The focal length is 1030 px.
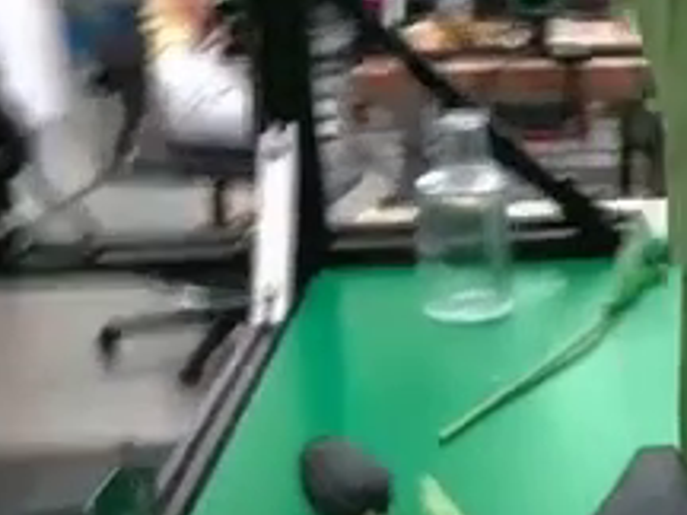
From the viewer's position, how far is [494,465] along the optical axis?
18.86 inches

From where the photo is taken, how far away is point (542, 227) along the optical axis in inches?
31.11

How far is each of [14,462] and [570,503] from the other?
2.218m

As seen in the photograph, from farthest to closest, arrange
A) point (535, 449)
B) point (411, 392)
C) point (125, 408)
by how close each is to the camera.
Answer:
1. point (125, 408)
2. point (411, 392)
3. point (535, 449)

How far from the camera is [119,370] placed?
2955 mm

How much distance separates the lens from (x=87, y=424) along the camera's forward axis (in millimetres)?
2643

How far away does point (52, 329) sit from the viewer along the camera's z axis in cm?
337.1

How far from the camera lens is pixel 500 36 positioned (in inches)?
87.86

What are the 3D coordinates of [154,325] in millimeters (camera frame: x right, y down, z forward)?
(-536, 208, 3282)

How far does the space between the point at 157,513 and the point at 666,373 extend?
279mm

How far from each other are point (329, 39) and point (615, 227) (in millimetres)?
248

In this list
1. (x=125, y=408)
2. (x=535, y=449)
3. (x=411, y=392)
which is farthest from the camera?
(x=125, y=408)

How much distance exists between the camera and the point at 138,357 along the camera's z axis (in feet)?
9.995

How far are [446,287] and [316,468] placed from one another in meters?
0.254

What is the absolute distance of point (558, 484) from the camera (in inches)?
17.75

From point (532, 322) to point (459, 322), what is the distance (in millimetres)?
47

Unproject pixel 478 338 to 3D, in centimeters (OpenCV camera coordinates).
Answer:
(8.4, 5.0, 63.4)

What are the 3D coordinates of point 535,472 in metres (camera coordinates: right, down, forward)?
(0.088, 0.099, 0.467)

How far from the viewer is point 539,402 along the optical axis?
53.8 cm

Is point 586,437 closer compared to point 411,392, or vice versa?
point 586,437

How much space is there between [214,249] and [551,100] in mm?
1321

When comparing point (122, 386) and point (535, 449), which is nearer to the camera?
point (535, 449)
